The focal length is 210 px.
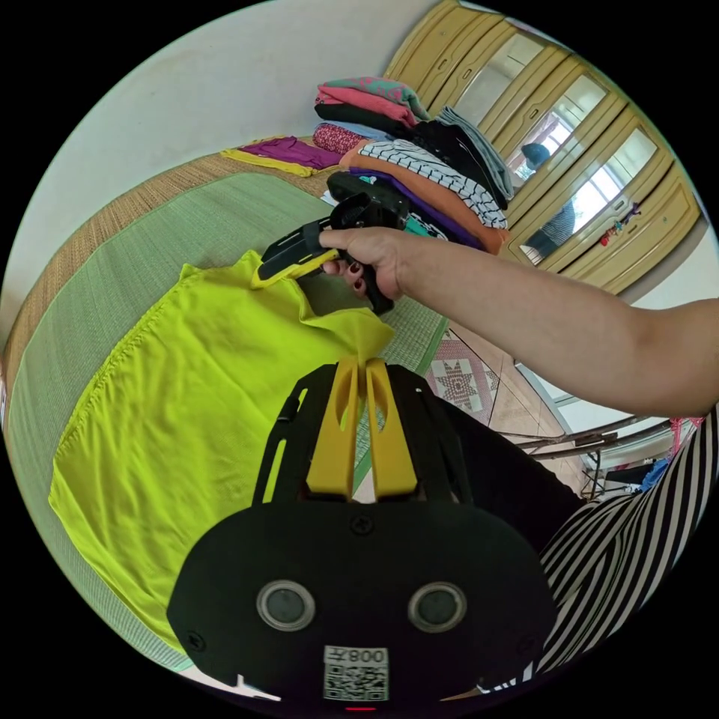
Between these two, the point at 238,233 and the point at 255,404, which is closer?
the point at 255,404

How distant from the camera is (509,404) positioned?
3.758 feet

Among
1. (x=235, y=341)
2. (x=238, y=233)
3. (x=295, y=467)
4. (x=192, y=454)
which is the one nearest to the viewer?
(x=295, y=467)

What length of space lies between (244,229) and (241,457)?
46.6cm

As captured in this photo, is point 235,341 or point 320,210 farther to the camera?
point 320,210

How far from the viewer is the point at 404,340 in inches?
15.25

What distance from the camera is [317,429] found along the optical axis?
0.264 feet

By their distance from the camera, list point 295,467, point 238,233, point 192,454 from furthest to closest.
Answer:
point 238,233, point 192,454, point 295,467

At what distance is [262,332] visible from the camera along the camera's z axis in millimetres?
284

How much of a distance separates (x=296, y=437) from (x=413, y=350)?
340 millimetres

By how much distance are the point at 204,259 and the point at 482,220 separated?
599 millimetres

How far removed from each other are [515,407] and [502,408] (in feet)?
0.529

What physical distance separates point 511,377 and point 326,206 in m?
1.437

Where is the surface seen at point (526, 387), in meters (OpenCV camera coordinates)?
(1.206, 0.158, 1.254)

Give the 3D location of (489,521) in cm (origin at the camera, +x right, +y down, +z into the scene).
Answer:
(3.6, 4.5, 4.4)

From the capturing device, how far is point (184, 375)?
0.236 metres

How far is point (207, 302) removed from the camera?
27.7 cm

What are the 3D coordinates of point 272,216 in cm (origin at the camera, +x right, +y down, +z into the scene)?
(-22.3, -36.8, 41.3)

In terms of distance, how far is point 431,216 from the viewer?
1.320ft

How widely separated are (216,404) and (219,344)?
0.087 m

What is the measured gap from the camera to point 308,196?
1.592 feet

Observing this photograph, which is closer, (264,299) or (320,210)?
(264,299)

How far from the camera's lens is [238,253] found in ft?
1.141
